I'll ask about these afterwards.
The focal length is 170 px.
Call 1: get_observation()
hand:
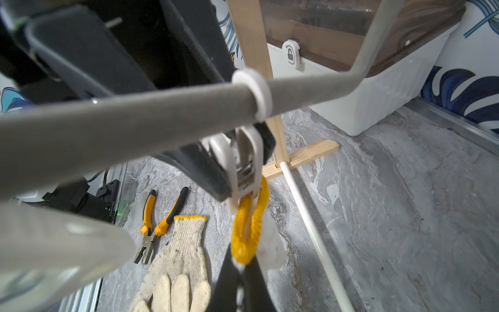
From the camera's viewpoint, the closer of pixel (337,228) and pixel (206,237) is pixel (337,228).
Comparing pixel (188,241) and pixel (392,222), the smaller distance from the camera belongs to pixel (392,222).
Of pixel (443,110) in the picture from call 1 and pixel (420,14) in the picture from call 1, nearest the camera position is pixel (420,14) in the picture from call 1.
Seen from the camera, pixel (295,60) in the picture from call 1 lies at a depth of 35.1 cm.
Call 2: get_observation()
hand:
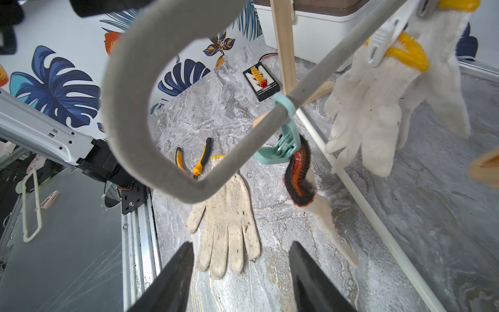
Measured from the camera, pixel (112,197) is 51.0 cm away.
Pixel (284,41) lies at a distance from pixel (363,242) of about 35.4 cm.
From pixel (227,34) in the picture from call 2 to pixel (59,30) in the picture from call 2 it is 51.2 cm.
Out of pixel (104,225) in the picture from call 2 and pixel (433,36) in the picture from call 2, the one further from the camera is pixel (104,225) in the picture from call 2.
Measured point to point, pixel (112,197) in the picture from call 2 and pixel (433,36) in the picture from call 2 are 68.6 cm apart.
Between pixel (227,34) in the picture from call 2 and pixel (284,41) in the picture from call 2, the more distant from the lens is pixel (227,34) in the picture from call 2.
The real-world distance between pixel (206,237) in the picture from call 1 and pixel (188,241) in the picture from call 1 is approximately 3.3 cm.
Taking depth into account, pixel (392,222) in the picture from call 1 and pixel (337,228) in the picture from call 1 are 7.2 cm apart.
